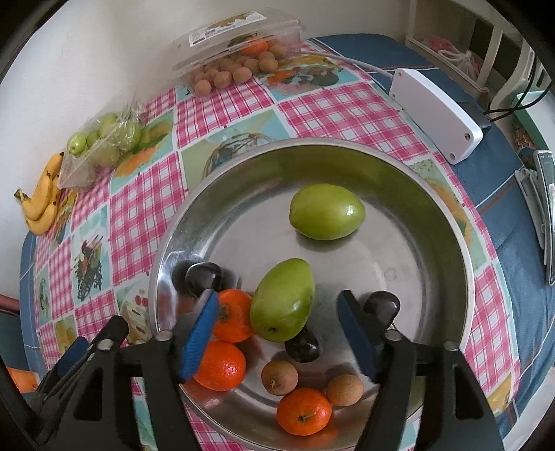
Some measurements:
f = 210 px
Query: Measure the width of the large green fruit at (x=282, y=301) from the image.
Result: 3.4cm
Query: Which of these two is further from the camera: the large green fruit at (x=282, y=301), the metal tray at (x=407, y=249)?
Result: the metal tray
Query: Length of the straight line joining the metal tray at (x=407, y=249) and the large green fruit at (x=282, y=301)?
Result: 10.5cm
